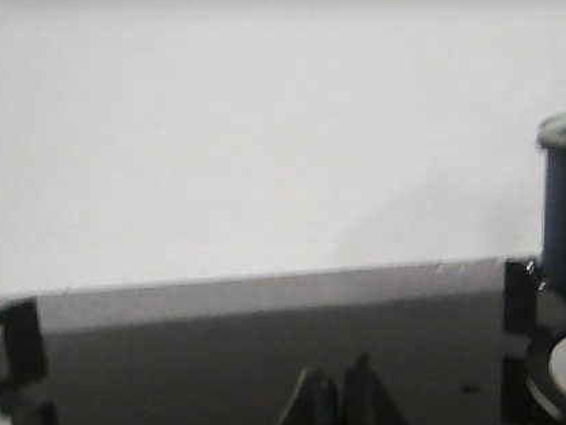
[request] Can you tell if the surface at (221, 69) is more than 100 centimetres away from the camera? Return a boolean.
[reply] false
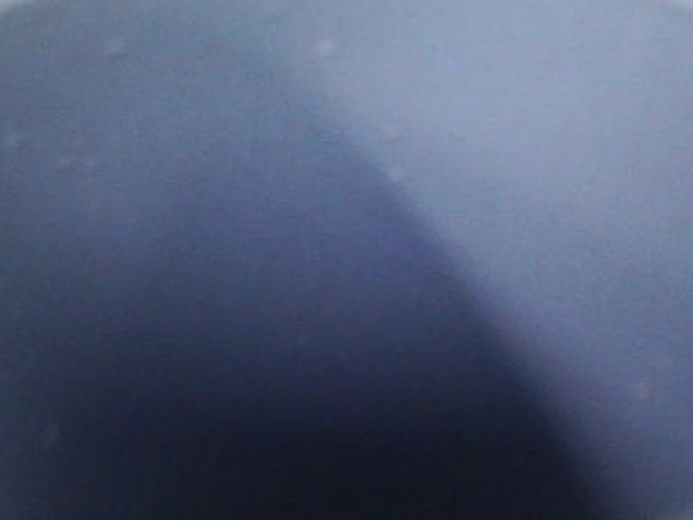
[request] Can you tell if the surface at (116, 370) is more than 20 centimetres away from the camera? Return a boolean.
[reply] false
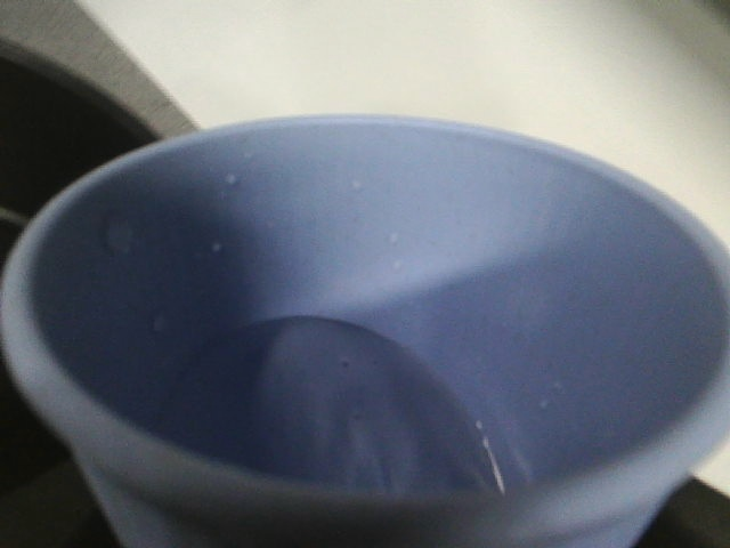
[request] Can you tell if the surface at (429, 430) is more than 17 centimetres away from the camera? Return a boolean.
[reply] false
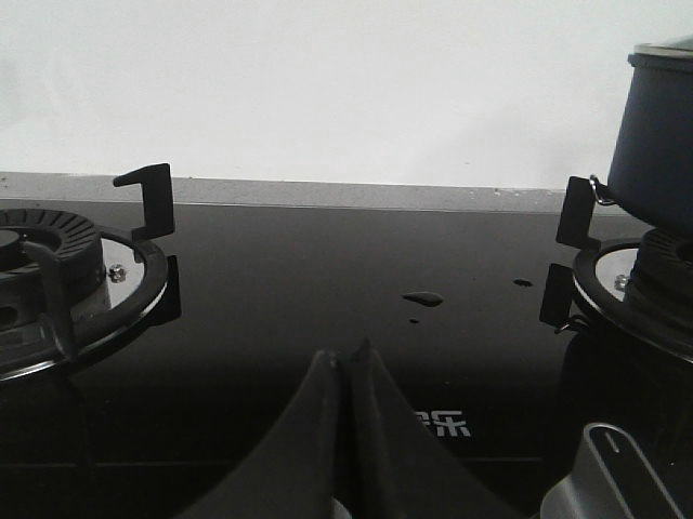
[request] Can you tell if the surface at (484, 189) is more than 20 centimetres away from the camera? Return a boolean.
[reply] true
